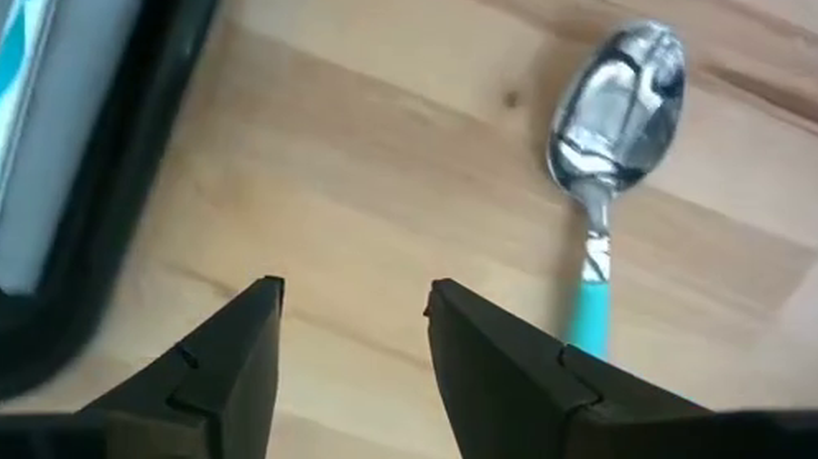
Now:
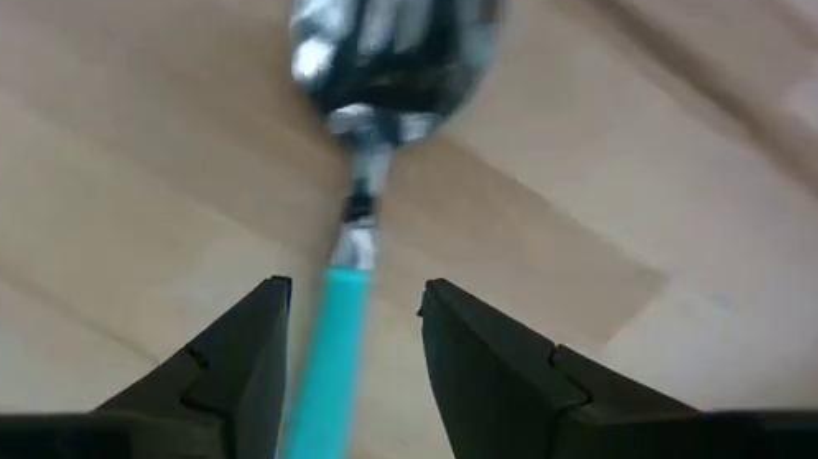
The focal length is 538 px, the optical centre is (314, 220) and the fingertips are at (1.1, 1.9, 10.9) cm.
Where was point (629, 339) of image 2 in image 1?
[799, 303]
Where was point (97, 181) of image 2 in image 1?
[409, 253]
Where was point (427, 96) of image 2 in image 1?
[640, 164]
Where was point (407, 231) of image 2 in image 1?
[629, 252]
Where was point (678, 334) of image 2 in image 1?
out of view
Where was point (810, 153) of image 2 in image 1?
out of view
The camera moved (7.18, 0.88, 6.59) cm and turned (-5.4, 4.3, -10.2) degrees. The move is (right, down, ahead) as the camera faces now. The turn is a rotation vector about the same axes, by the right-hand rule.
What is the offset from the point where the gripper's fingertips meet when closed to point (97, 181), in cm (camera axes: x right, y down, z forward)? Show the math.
In image 1: (409, 253)
Lens distortion: small
With the camera's turn undone = (409, 253) rotated by (5.4, -4.3, 10.2) degrees = (365, 215)
Parallax in x = 365 - 97 = 268 px
Pixels from centre = 365 - 314 = 51 px
Depth = (focal length * move right - pixels from centre * move ahead) / parallax = (538 * 7.18 - 51 * 6.59) / 268 = (3862.84 - 336.09) / 268 = 3526.75 / 268 = 13.2 cm
Right of the camera = (x - centre x) * depth / focal length = (97 - 314) * 13.2 / 538 = -5.3 cm
Down from the camera = (y - centre y) * depth / focal length = (181 - 220) * 13.2 / 538 = -1.0 cm
From the fingertips = (right, down, depth) - fingertips = (-5.3, -1.0, 13.2) - (1.1, 1.9, 10.9) = (-6.4, -2.9, 2.3) cm
Would the fingertips close on that exact spot? no
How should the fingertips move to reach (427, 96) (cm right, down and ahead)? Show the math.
In image 1: (640, 164)
Lens distortion: small
With the camera's turn undone = (640, 164) rotated by (5.4, -4.3, 10.2) degrees = (599, 169)
Parallax in x = 599 - 427 = 172 px
Pixels from centre = 599 - 314 = 285 px
Depth = (focal length * move right - pixels from centre * move ahead) / parallax = (538 * 7.18 - 285 * 6.59) / 172 = (3862.84 - 1878.15) / 172 = 1984.69 / 172 = 11.5 cm
Right of the camera = (x - centre x) * depth / focal length = (427 - 314) * 11.5 / 538 = 2.4 cm
Down from the camera = (y - centre y) * depth / focal length = (96 - 220) * 11.5 / 538 = -2.7 cm
From the fingertips = (right, down, depth) - fingertips = (2.4, -2.7, 11.5) - (1.1, 1.9, 10.9) = (1.3, -4.6, 0.6) cm
Would the fingertips close on that exact spot? no
